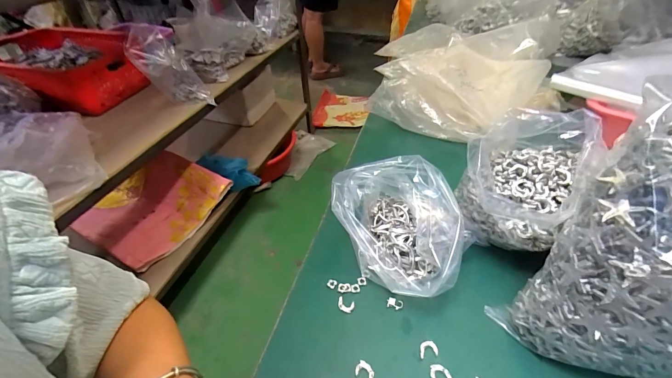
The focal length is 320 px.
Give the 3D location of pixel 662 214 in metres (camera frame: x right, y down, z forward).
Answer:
(0.219, 0.017, 0.213)

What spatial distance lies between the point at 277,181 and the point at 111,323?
1.242 metres

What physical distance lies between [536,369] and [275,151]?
1219mm

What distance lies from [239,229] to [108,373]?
108.9cm

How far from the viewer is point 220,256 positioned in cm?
126.6

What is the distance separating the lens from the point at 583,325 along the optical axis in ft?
0.817

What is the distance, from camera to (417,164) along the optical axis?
1.183 ft

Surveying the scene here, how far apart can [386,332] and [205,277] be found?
104.6 centimetres

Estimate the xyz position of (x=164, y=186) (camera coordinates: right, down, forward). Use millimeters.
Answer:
(-624, -11, 1161)

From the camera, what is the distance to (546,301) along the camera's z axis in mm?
275

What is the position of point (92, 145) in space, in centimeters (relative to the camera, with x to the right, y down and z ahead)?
(-59.9, -10.7, 78.4)

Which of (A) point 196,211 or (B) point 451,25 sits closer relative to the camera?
(B) point 451,25

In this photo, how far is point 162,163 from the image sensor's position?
3.901 ft

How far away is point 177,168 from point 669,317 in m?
1.274

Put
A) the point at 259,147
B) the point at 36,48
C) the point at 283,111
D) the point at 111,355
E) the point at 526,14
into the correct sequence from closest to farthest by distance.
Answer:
the point at 111,355 < the point at 526,14 < the point at 36,48 < the point at 259,147 < the point at 283,111

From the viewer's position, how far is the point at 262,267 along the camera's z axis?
124.6cm

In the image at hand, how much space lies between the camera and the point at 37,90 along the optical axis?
2.875 ft

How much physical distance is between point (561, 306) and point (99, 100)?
1091 millimetres

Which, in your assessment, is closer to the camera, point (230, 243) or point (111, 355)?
point (111, 355)

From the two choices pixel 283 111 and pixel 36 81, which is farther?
pixel 283 111

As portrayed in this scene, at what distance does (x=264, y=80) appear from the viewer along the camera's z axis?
153.8 cm

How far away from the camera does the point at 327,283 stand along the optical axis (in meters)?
0.366

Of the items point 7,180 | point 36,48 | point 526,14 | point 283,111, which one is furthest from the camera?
point 283,111
